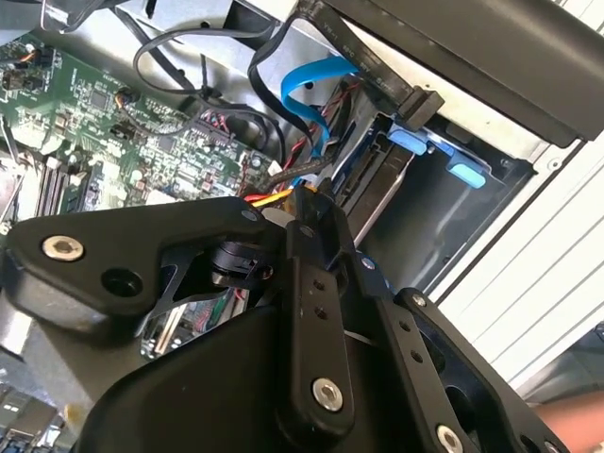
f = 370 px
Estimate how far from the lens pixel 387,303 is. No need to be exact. 10 cm
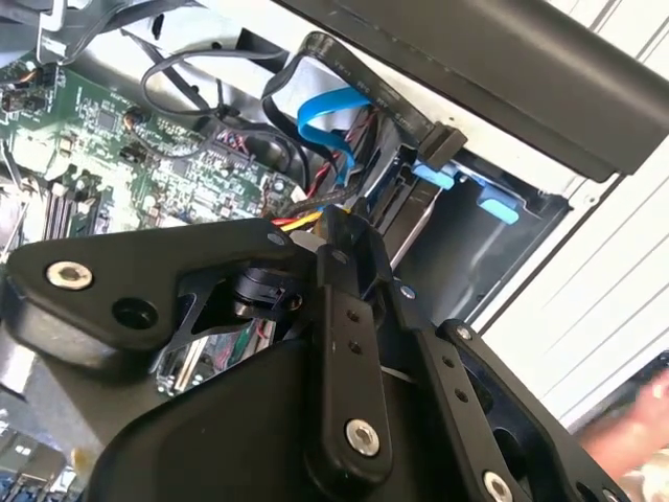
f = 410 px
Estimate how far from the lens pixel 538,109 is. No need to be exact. 14 cm
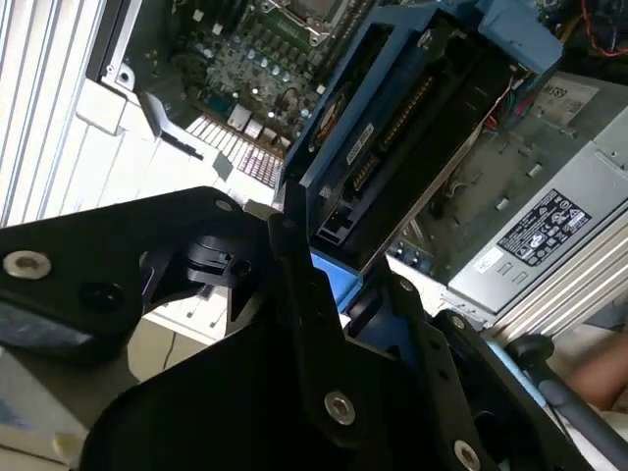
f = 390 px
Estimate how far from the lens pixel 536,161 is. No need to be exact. 34 cm
